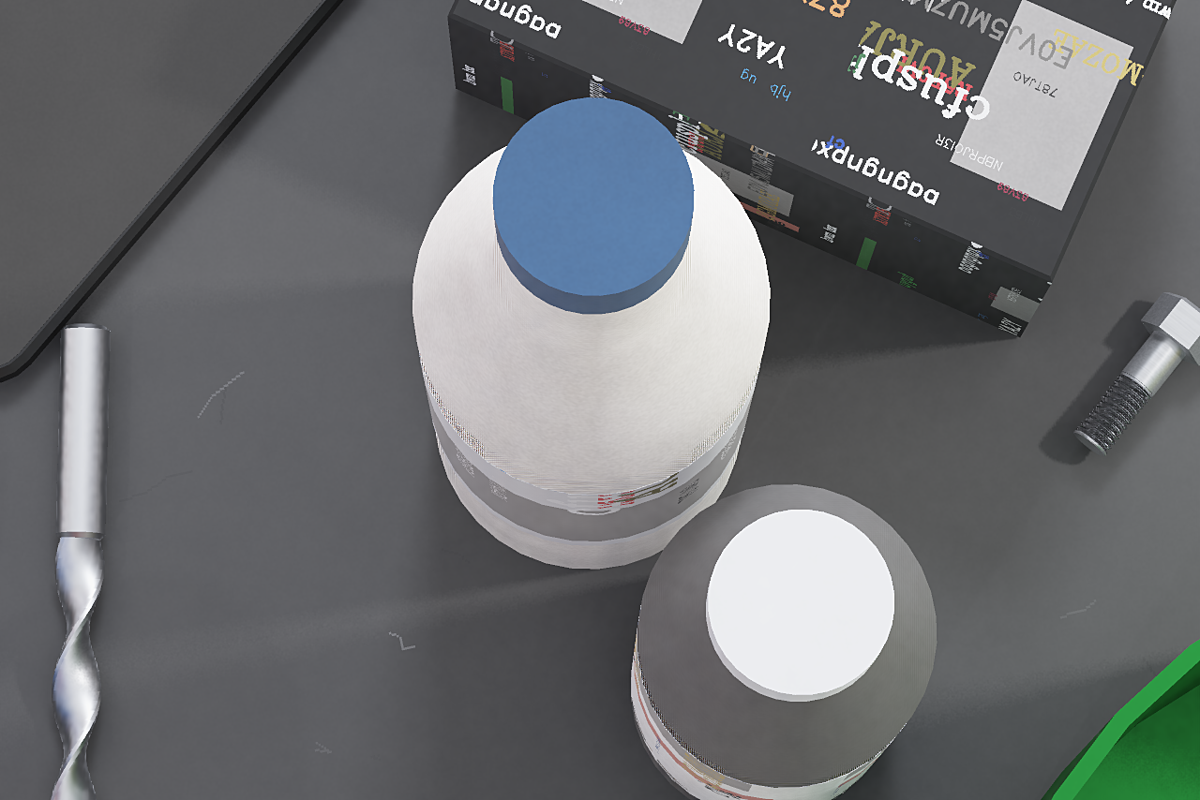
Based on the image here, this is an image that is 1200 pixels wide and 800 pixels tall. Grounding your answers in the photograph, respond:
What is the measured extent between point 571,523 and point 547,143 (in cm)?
16.1

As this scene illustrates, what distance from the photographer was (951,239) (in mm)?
888

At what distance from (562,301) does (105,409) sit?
0.766ft

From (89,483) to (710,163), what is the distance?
0.135 metres

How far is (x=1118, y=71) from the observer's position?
89.1cm

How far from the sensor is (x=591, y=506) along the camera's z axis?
33.26 inches

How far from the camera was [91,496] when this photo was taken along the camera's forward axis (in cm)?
93.5

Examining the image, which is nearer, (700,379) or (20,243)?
(700,379)

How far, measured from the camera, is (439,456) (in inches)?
37.25

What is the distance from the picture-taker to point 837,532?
0.779 meters

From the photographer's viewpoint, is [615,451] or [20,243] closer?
[615,451]

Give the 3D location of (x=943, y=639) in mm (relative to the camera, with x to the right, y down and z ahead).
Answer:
(67, 47, 941)

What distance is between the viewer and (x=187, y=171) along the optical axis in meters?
0.947

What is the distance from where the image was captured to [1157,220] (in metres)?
0.954

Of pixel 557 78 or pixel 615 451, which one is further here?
pixel 557 78

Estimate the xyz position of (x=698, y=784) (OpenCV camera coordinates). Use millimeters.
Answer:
(18, 71, 888)

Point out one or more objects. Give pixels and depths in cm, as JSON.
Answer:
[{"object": "bottle", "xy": [780, 646], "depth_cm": 77.7}]

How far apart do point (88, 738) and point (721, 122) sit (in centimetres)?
17.2
